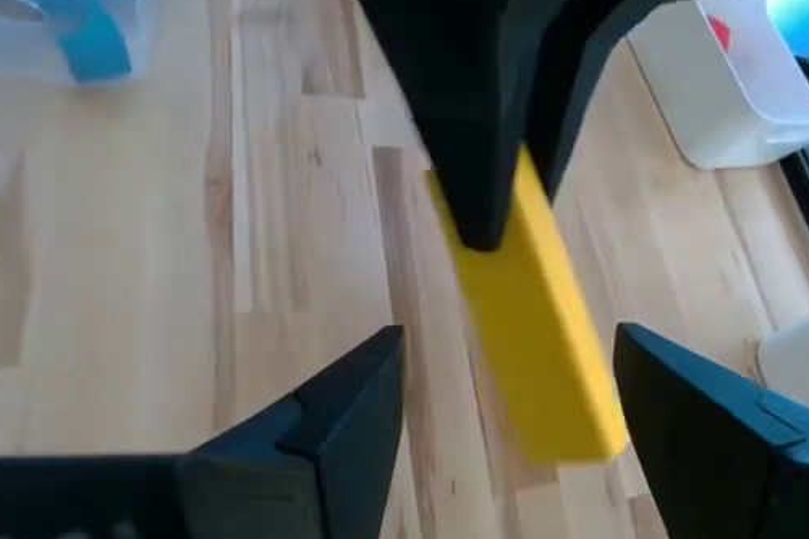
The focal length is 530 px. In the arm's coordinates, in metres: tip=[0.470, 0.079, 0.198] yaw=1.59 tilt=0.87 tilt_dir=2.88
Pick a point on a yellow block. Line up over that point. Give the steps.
Yellow block: pixel (529, 313)
Where the gripper would land: (367, 450)
Gap right in the picture ≈ 0.013 m
Gap up in the picture ≈ 0.016 m
Picture right, in the arm's axes = (cos(yaw), sin(yaw)) = (cos(1.59), sin(1.59)) = (-0.019, 1.000)
Picture up, in the arm's axes = (-sin(yaw), cos(yaw)) = (-1.000, -0.019)
Move = gap right × picture right + gap up × picture up = 0.013 × (-0.019, 1.000) + 0.016 × (-1.000, -0.019) = (-0.016, 0.013) m
Goal = tip + move = (0.470, 0.079) + (-0.016, 0.013) = (0.454, 0.092) m
Length of the move = √((-0.016)² + 0.013²) = 0.021 m
Lined up before moving (within 0.02 m)? 0.021 ≥ 0.02, so no
